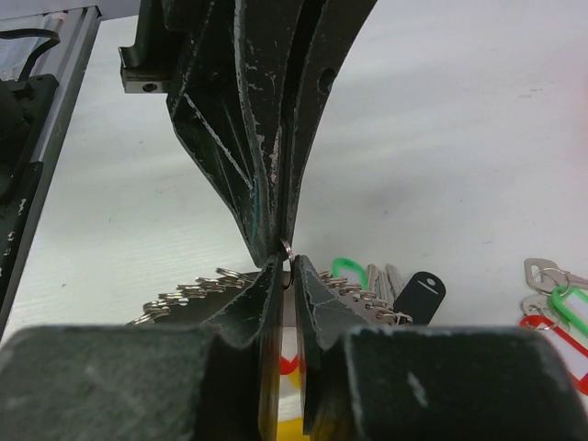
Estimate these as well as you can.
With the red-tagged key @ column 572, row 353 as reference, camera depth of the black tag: farther.
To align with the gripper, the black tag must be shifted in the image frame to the left.
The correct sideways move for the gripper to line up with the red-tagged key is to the right.
